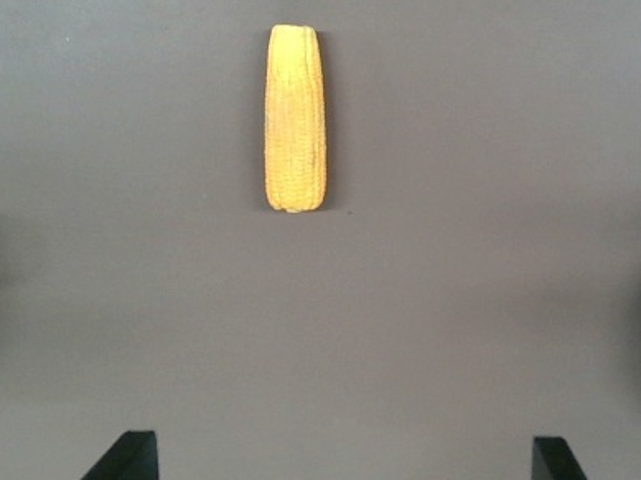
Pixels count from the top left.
### At which pixel can you see the corn, and how far away, in mm? Format: JSON
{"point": [297, 119], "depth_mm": 522}

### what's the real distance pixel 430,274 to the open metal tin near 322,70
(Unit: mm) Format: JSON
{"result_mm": null}

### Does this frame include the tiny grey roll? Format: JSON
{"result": false}

### pixel 28,322 further than 400 millimetres from cam
Format: JSON
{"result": true}

